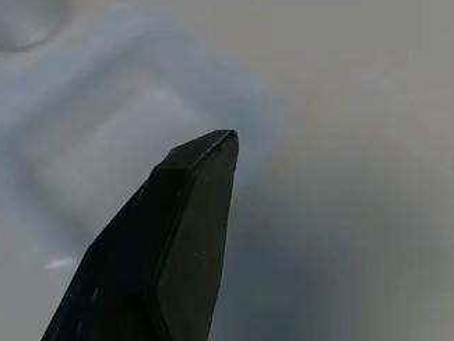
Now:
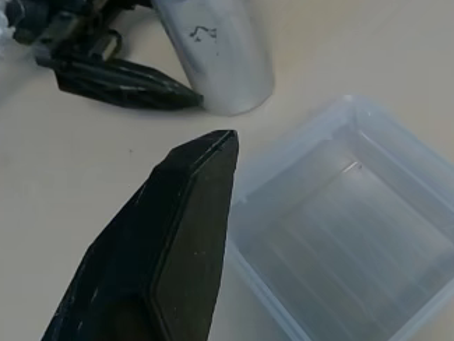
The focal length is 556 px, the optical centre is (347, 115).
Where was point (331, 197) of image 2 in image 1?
[125, 119]
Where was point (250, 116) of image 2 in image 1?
[42, 50]
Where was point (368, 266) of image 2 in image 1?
hidden
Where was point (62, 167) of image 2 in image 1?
out of view
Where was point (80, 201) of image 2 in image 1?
out of view
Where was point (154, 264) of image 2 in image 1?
on the gripper
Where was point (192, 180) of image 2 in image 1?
on the gripper
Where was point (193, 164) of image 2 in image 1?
on the gripper
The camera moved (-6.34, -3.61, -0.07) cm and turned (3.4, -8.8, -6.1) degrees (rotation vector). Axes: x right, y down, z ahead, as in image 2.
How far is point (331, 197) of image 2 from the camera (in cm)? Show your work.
Same point in image 1: (125, 119)
Lens distortion: small
Without the rotation = (125, 119) rotated by (-3.4, 8.8, 6.1) degrees = (218, 133)
Disparity in x = 218 - 331 = -113 px
Pixels from centre = 218 - 347 = -129 px
Depth = (focal length × move right - pixels from centre × move ahead) / disparity = (556 × (-6.34) - (-129) × (-0.07)) / (-113) = (-3525.04 - 9.03) / (-113) = -3534.07 / (-113) = 31.3 cm
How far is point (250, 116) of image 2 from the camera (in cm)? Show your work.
Same point in image 1: (42, 50)
Lens distortion: small
Without the rotation = (42, 50) rotated by (-3.4, 8.8, 6.1) degrees = (153, 61)
Disparity in x = 153 - 250 = -97 px
Pixels from centre = 153 - 347 = -194 px
Depth = (focal length × move right - pixels from centre × move ahead) / disparity = (556 × (-6.34) - (-194) × (-0.07)) / (-97) = (-3525.04 - 13.58) / (-97) = -3538.62 / (-97) = 36.5 cm
